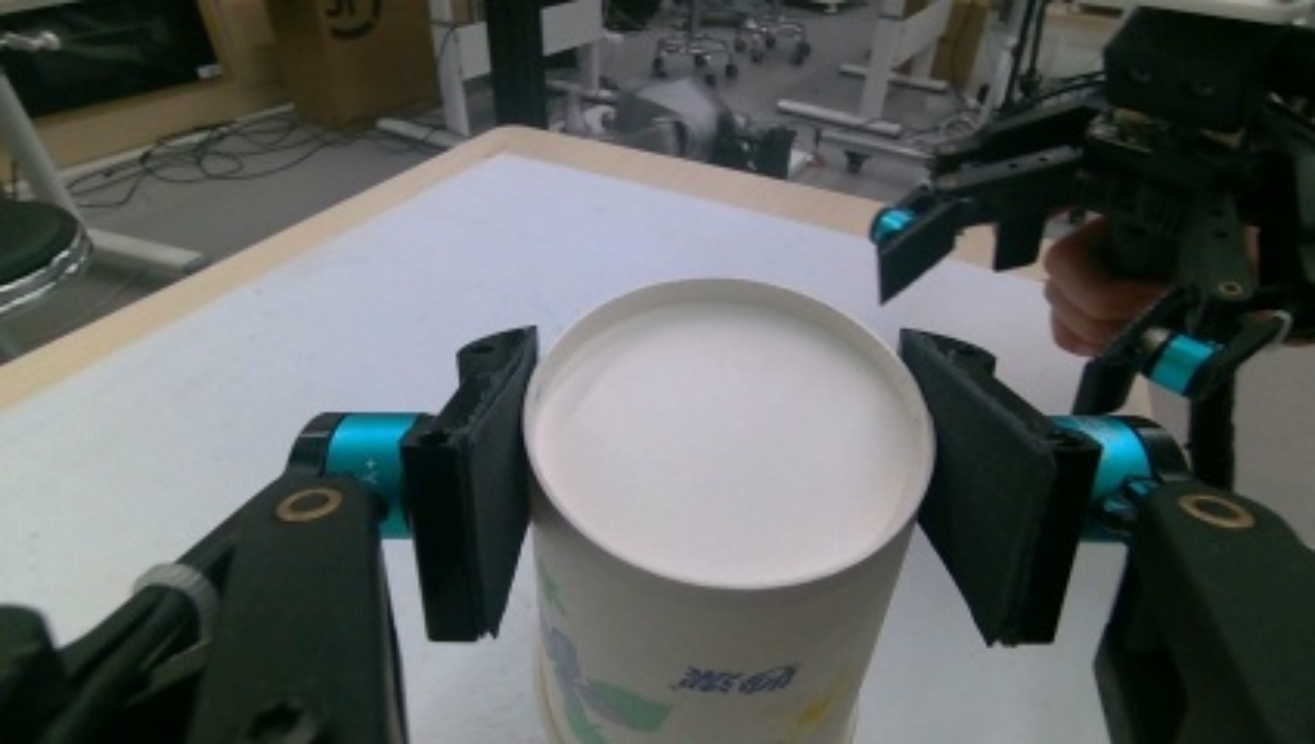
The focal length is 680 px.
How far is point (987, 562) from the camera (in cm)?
8.1
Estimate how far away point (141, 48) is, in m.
2.143
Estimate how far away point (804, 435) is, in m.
0.092
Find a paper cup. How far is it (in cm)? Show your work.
Location: (727, 423)
Edge pixels: (534, 511), (913, 511)
Span in the image = 913 - 534 = 379 px
True span ≈ 4.7 cm
Distance from the camera = focal length * true span / span in the image = 680 * 4.7 / 379 = 8.4 cm
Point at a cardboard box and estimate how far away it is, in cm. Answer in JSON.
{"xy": [358, 63], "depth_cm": 228.7}
